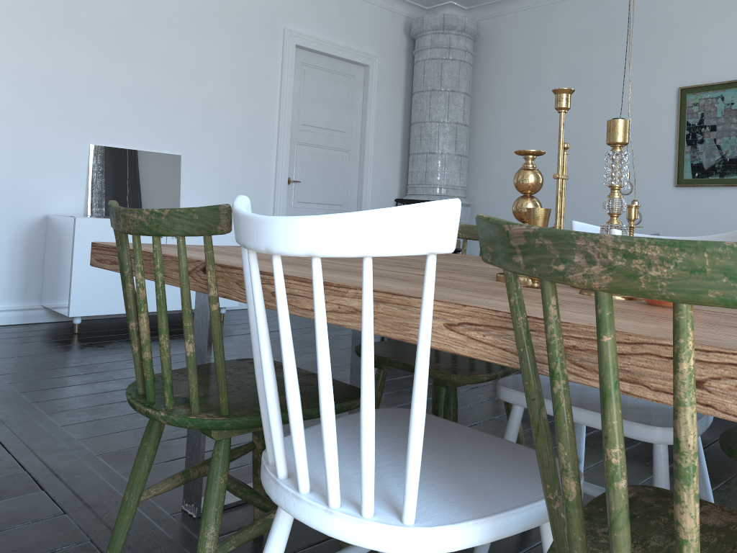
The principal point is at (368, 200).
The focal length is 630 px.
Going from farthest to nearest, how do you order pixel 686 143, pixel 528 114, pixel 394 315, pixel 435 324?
pixel 528 114 > pixel 686 143 > pixel 394 315 > pixel 435 324

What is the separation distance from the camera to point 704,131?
16.5ft

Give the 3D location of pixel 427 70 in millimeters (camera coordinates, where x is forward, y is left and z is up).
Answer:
(6370, -590, 1313)

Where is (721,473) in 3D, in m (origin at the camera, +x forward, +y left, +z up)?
(2.21, -1.23, -0.95)

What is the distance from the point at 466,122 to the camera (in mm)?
6430

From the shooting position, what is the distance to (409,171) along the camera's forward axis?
653 centimetres

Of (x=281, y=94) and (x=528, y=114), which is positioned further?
(x=528, y=114)

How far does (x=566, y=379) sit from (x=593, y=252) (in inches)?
5.5

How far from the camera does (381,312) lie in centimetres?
87

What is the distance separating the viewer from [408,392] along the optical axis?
119 inches

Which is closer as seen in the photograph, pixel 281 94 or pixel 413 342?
pixel 413 342

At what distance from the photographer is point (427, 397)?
2.95 m

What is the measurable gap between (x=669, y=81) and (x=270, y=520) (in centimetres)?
509

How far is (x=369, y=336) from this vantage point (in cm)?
76

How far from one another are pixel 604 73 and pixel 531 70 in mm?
759

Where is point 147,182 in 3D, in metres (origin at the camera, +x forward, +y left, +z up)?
(4.76, 1.66, 0.14)

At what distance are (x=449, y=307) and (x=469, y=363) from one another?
989 mm

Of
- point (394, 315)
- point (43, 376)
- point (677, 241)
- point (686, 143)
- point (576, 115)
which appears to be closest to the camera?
point (677, 241)

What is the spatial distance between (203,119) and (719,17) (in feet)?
13.7

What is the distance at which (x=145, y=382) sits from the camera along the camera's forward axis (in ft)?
3.96

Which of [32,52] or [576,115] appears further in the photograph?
[576,115]

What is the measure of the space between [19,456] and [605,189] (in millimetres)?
4894

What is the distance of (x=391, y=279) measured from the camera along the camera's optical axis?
1.08 meters
